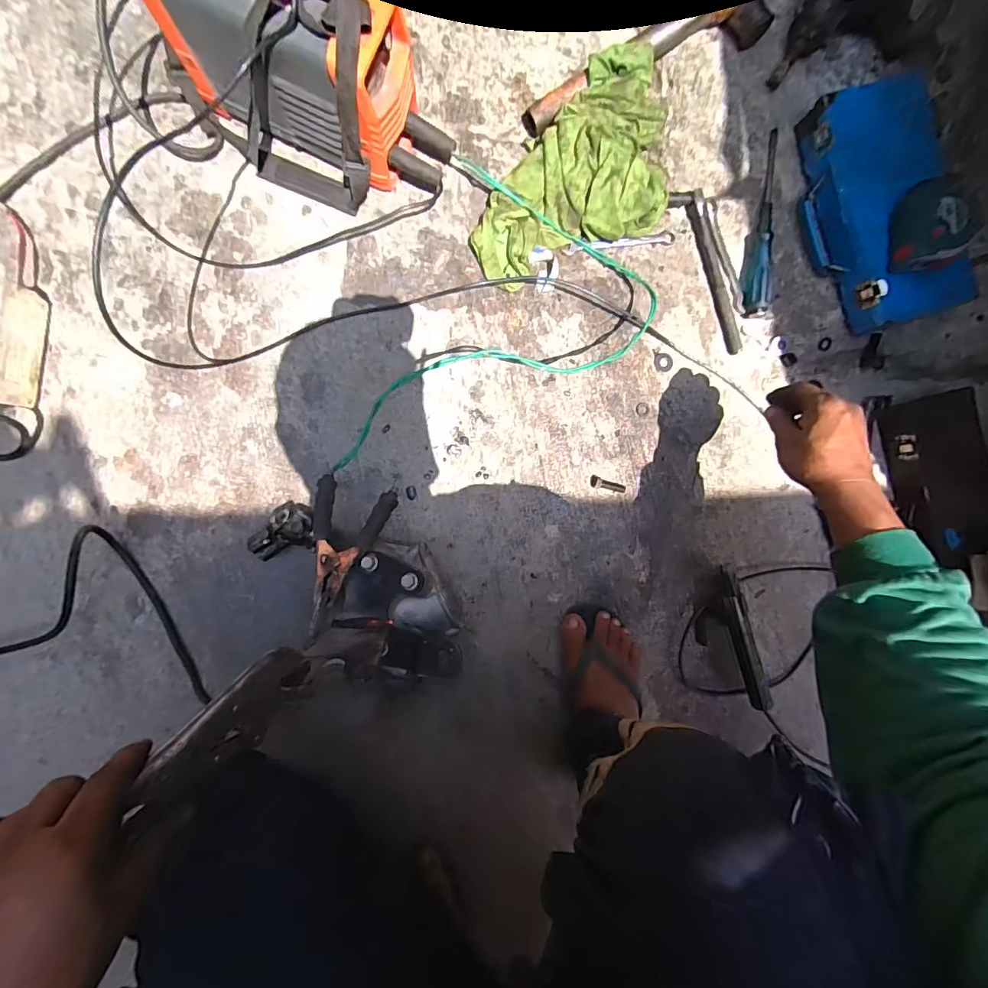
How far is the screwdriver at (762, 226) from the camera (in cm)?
61.8
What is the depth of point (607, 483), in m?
0.60
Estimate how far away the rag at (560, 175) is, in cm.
58.1
